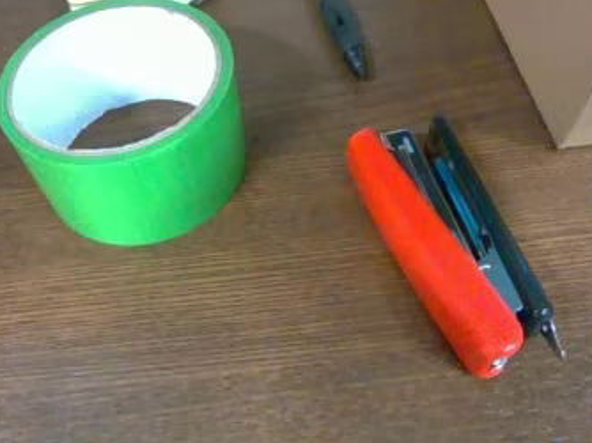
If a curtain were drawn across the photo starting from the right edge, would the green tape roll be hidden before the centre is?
no
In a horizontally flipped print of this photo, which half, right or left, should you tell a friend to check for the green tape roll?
right
